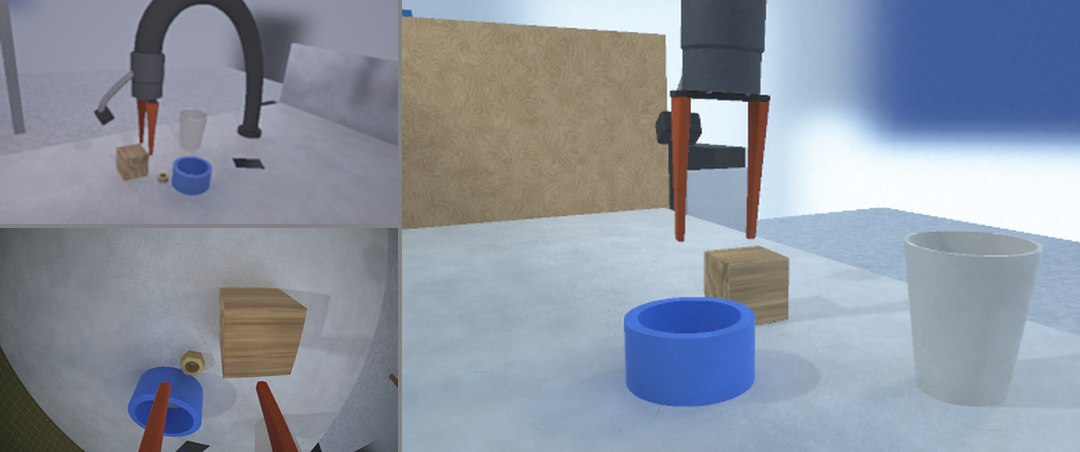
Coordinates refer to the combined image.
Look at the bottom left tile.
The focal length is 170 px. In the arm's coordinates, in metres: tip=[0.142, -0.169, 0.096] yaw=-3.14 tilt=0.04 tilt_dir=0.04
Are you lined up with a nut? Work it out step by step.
Nut: pixel (190, 367)
Going straight down, the gripper lands at: (212, 331)
Gap right in the image ≈ -0.024 m
Gap up in the image ≈ -0.047 m
Image right, in the arm's axes = (cos(yaw), sin(yaw)) = (cos(-3.14), sin(-3.14)) = (-1.000, -0.002)
Image up, in the arm's axes = (-sin(yaw), cos(yaw)) = (0.002, -1.000)
Move = gap right × image right + gap up × image up = -0.024 × (-1.000, -0.002) + (-0.047) × (0.002, -1.000) = (0.024, 0.047) m
New position = tip + move = (0.142, -0.169) + (0.024, 0.047) = (0.166, -0.122) m
Distance to move = √(0.024² + 0.047²) = 0.053 m
Lined up (within 0.02 m)? 0.053 ≥ 0.02, so no
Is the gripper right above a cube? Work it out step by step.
Cube: pixel (258, 331)
Going straight down, the gripper lands at: (212, 331)
Gap right in the image ≈ 0.031 m
Gap up in the image ≈ 0.032 m
Image right, in the arm's axes = (cos(yaw), sin(yaw)) = (cos(-3.14), sin(-3.14)) = (-1.000, -0.002)
Image up, in the arm's axes = (-sin(yaw), cos(yaw)) = (0.002, -1.000)
Move = gap right × image right + gap up × image up = 0.031 × (-1.000, -0.002) + 0.032 × (0.002, -1.000) = (-0.031, -0.032) m
New position = tip + move = (0.142, -0.169) + (-0.031, -0.032) = (0.111, -0.201) m
Distance to move = √((-0.031)² + (-0.032)²) = 0.045 m
Lined up (within 0.02 m)? 0.045 ≥ 0.02, so no
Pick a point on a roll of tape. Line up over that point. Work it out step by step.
Roll of tape: pixel (180, 395)
Going straight down, the gripper lands at: (212, 331)
Gap right in the image ≈ -0.033 m
Gap up in the image ≈ -0.058 m
Image right, in the arm's axes = (cos(yaw), sin(yaw)) = (cos(-3.14), sin(-3.14)) = (-1.000, -0.002)
Image up, in the arm's axes = (-sin(yaw), cos(yaw)) = (0.002, -1.000)
Move = gap right × image right + gap up × image up = -0.033 × (-1.000, -0.002) + (-0.058) × (0.002, -1.000) = (0.033, 0.058) m
New position = tip + move = (0.142, -0.169) + (0.033, 0.058) = (0.175, -0.111) m
Distance to move = √(0.033² + 0.058²) = 0.067 m
Lined up already (within 0.02 m)? 0.067 ≥ 0.02, so no
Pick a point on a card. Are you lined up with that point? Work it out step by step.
Card: pixel (192, 447)
Going straight down, the gripper lands at: (212, 331)
Gap right in the image ≈ -0.028 m
Gap up in the image ≈ -0.285 m
Image right, in the arm's axes = (cos(yaw), sin(yaw)) = (cos(-3.14), sin(-3.14)) = (-1.000, -0.002)
Image up, in the arm's axes = (-sin(yaw), cos(yaw)) = (0.002, -1.000)
Move = gap right × image right + gap up × image up = -0.028 × (-1.000, -0.002) + (-0.285) × (0.002, -1.000) = (0.027, 0.285) m
New position = tip + move = (0.142, -0.169) + (0.027, 0.285) = (0.169, 0.116) m
Distance to move = √(0.027² + 0.285²) = 0.286 m
Lined up (within 0.02 m)? 0.286 ≥ 0.02, so no
